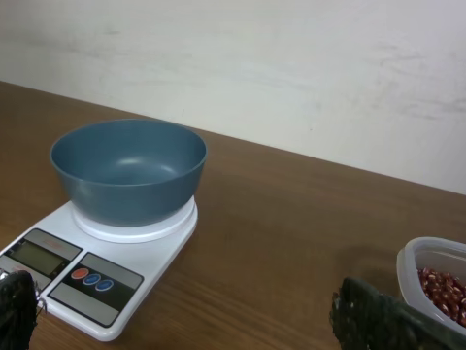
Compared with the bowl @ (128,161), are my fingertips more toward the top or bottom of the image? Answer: bottom
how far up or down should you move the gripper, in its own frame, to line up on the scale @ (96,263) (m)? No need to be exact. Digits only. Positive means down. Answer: 0.13
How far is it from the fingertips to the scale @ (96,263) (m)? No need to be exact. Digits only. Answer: 0.23
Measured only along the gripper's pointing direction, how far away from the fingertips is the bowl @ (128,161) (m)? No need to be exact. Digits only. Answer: 0.32
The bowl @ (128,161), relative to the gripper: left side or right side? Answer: left
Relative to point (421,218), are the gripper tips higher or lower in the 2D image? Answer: lower
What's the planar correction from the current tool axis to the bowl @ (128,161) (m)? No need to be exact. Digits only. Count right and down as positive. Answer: (-0.08, 0.09)
